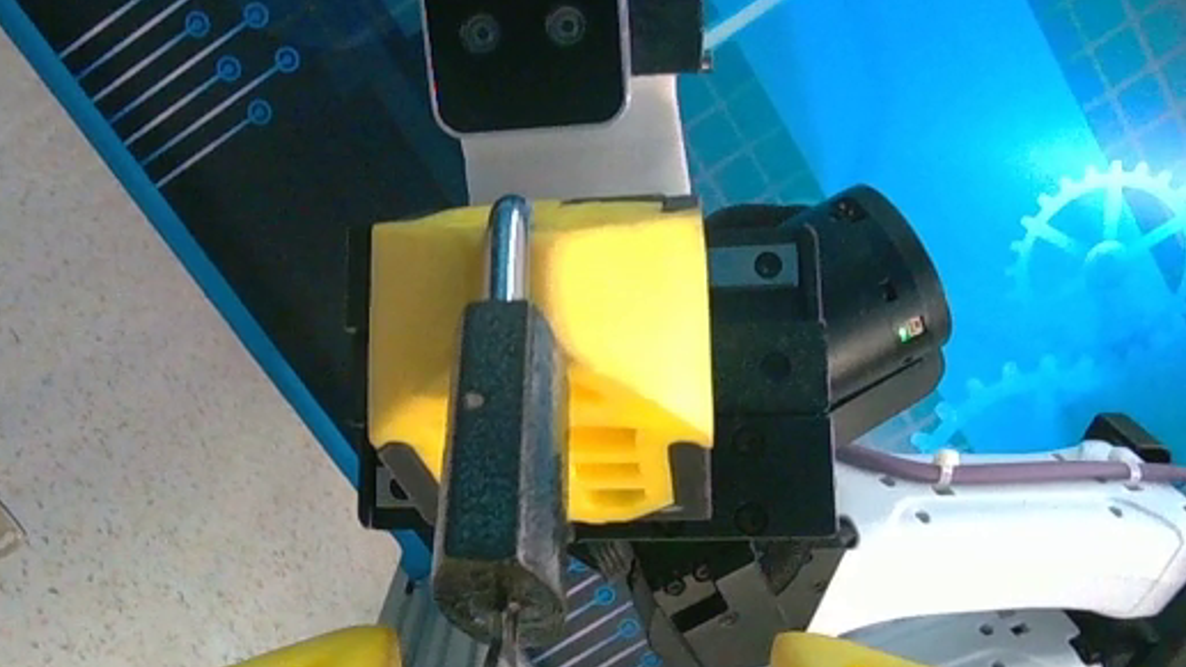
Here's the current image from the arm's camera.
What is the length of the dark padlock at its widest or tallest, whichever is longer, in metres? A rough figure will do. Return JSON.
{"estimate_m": 0.05}
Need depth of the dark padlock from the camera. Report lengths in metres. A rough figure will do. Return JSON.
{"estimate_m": 0.08}
